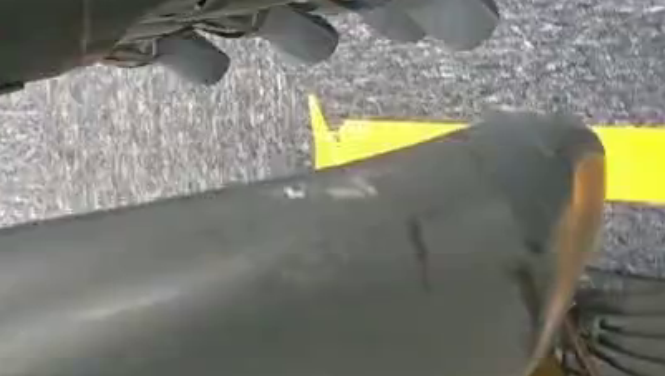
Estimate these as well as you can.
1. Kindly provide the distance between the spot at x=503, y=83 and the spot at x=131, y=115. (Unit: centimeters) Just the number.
51.9
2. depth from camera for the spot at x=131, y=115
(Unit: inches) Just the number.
38.2
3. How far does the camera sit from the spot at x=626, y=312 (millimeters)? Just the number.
626
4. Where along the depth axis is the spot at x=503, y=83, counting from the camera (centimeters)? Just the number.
67.9
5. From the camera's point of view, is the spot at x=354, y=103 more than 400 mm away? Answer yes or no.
Yes.
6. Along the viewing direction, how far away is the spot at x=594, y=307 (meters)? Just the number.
0.641
